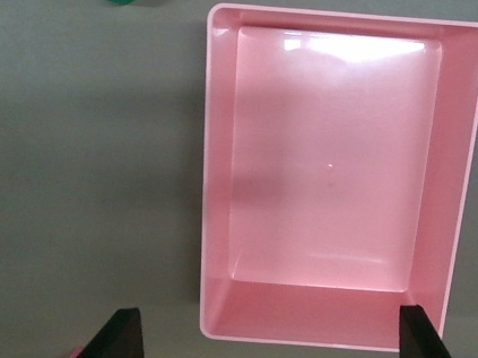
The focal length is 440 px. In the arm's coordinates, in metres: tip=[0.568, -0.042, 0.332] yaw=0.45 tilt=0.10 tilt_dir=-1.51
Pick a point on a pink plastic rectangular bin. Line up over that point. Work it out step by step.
Pink plastic rectangular bin: at (344, 114)
Where the gripper would land: (298, 144)
Error right in the picture ≈ 0.051 m
Error up in the picture ≈ 0.033 m
Picture right, in the arm's axes = (cos(yaw), sin(yaw)) = (cos(0.45), sin(0.45)) = (0.900, 0.435)
Picture up, in the arm's axes = (-sin(yaw), cos(yaw)) = (-0.435, 0.900)
Move = error right × picture right + error up × picture up = 0.051 × (0.900, 0.435) + 0.033 × (-0.435, 0.900) = (0.032, 0.052) m
New position = tip + move = (0.568, -0.042) + (0.032, 0.052) = (0.600, 0.010) m
Length of the move = √(0.032² + 0.052²) = 0.061 m
Lined up already (within 0.02 m)? 0.061 ≥ 0.02, so no
